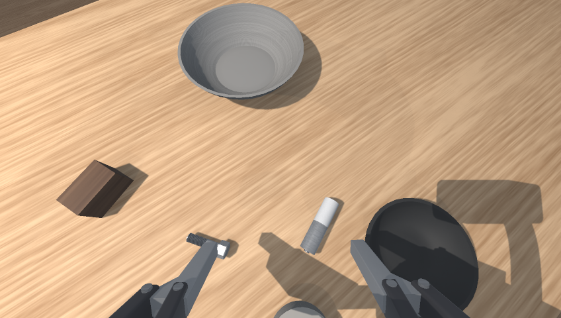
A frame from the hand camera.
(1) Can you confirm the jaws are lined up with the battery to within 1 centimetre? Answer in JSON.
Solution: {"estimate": false}
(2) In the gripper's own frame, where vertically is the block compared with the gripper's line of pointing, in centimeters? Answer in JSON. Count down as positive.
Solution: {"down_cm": -2.7}
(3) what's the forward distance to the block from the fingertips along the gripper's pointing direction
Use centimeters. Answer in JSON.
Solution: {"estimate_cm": 4.1}
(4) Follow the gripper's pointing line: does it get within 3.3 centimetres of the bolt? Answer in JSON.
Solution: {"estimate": false}
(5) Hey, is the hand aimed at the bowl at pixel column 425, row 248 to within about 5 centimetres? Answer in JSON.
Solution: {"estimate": false}
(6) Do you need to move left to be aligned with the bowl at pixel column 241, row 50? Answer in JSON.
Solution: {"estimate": true}
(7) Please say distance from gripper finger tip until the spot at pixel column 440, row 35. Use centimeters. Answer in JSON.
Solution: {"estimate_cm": 34.6}
